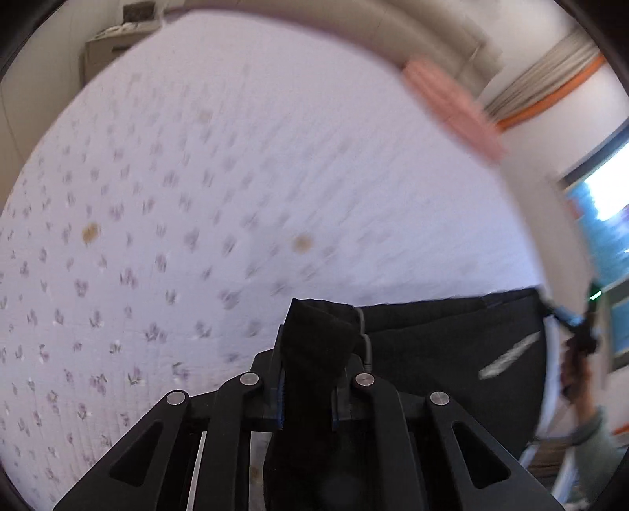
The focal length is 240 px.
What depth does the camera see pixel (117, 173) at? approximately 18.6 centimetres
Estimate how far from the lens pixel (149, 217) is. approximately 19.2 centimetres
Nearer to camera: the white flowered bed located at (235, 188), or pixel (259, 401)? pixel (259, 401)
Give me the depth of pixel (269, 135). approximately 30.8 centimetres
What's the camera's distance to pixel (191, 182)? approximately 22.7 centimetres
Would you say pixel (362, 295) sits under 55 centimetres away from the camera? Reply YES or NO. YES
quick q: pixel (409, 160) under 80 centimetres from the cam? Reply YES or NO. YES
